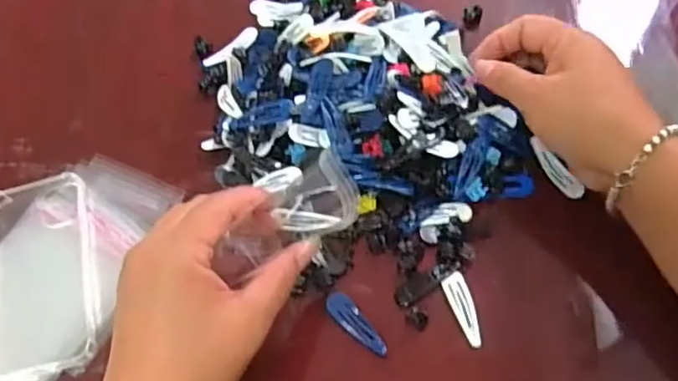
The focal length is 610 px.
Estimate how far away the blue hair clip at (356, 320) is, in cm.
36.2
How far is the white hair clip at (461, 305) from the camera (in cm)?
36.2
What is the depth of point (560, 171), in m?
0.390
